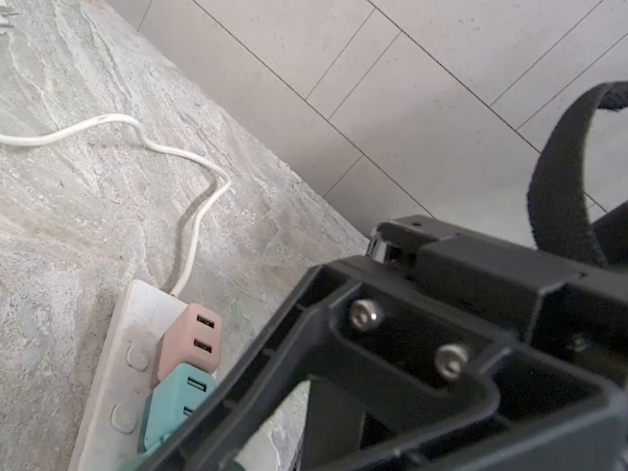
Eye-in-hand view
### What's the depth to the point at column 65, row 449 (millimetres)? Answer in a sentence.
The depth of the point at column 65, row 449 is 275 millimetres.

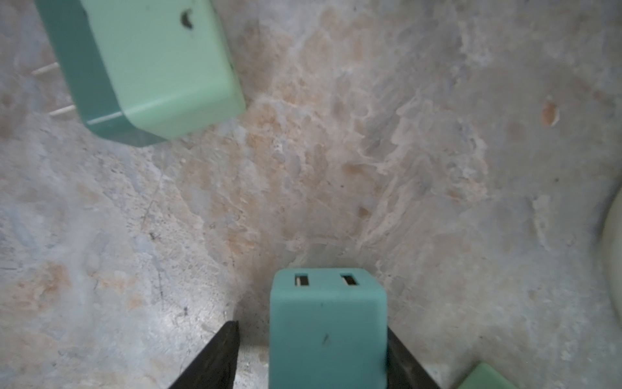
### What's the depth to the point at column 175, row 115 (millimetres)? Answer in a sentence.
The depth of the point at column 175, row 115 is 65 millimetres.

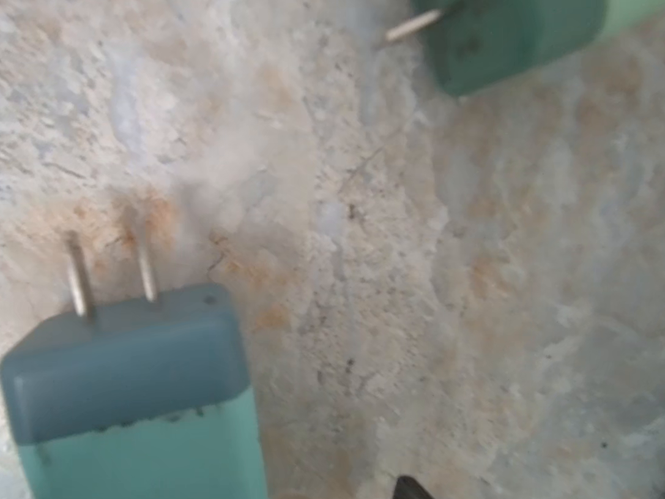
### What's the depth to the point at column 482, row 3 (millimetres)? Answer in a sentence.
The depth of the point at column 482, row 3 is 76 millimetres.

